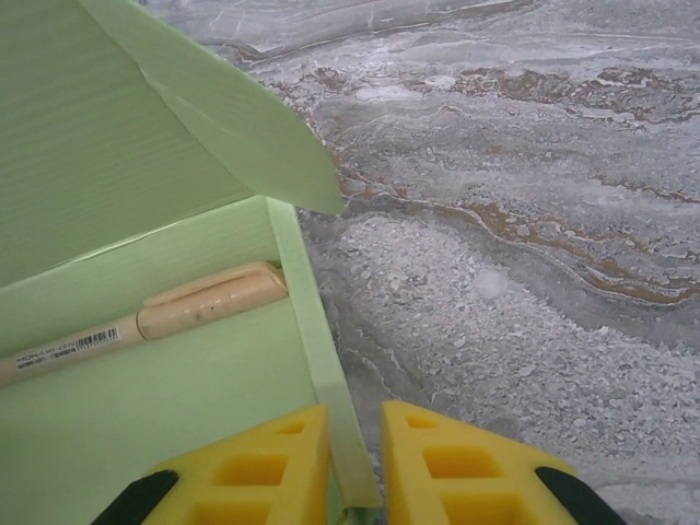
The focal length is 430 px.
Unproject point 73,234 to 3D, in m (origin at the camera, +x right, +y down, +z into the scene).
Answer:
(-0.093, -0.009, 0.141)

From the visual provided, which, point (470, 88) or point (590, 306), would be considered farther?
point (470, 88)

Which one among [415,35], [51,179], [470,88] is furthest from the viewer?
[415,35]

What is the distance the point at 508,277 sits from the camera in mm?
159

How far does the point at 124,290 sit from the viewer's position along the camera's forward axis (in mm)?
164

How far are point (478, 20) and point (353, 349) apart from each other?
235 mm

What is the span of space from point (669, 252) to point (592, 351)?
0.052 m

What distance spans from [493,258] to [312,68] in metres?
0.183

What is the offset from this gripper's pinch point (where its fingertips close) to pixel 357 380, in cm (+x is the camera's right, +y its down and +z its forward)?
(0.1, 0.5, 5.4)

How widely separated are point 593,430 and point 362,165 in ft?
0.476

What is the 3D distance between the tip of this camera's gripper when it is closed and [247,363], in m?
0.072

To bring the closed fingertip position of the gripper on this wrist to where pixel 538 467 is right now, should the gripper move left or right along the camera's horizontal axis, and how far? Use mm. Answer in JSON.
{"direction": "right", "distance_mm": 27}

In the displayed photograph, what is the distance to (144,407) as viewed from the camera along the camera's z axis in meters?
0.153

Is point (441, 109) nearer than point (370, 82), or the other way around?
point (441, 109)

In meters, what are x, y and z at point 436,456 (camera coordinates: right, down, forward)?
(0.014, 0.033, 0.072)

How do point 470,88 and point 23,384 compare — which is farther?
point 470,88

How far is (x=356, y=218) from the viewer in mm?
191

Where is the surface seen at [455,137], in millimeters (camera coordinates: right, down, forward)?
(51, -62, 210)

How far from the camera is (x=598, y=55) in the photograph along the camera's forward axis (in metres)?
0.227

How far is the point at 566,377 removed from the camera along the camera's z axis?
0.134 m

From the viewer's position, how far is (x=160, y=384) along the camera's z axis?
0.513 ft

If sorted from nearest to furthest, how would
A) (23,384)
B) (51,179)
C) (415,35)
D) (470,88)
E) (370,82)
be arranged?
(51,179), (23,384), (470,88), (370,82), (415,35)

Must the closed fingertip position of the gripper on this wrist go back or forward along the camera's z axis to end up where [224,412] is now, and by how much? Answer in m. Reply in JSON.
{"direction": "forward", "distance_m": 0.052}

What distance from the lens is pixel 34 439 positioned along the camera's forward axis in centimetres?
15.5

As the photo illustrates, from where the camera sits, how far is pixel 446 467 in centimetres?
7.3

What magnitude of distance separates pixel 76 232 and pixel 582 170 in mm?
198

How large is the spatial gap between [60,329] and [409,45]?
0.805 feet
